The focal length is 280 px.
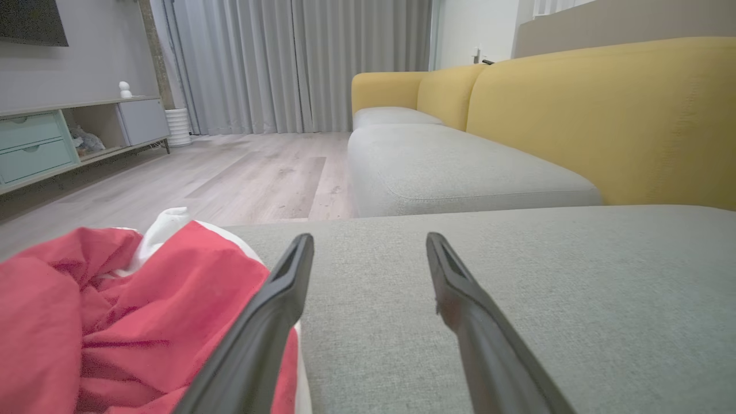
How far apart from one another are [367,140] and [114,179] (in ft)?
6.126

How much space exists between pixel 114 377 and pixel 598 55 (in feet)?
3.764

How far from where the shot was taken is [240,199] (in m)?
1.493

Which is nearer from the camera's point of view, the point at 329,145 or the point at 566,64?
the point at 566,64

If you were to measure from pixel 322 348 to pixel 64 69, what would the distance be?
289.5 centimetres

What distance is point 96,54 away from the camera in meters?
2.092

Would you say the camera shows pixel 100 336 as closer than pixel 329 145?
Yes

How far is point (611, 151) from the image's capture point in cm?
69.4

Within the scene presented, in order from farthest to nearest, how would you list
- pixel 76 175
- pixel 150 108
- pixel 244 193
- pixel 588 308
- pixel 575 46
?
1. pixel 150 108
2. pixel 76 175
3. pixel 244 193
4. pixel 575 46
5. pixel 588 308

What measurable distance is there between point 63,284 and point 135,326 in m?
0.062

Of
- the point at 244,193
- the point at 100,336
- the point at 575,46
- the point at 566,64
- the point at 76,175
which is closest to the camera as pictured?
the point at 100,336

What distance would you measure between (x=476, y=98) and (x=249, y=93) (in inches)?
111.71

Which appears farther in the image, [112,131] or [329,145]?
[329,145]

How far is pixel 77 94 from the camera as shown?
1940mm

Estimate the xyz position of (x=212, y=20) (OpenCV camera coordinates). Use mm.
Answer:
(-1700, -2183, 2979)

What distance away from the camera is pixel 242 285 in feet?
0.583

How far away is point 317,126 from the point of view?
3518mm

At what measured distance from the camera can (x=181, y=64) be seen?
3.123 metres

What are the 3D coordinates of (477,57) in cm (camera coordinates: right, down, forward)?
(81.5, -121.2, 206.3)

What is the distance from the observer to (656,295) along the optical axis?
245 millimetres

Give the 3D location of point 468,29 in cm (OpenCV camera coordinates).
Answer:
(79.8, -151.6, 219.5)

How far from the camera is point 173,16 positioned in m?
2.926

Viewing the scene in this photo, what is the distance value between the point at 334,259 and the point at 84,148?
8.198 ft
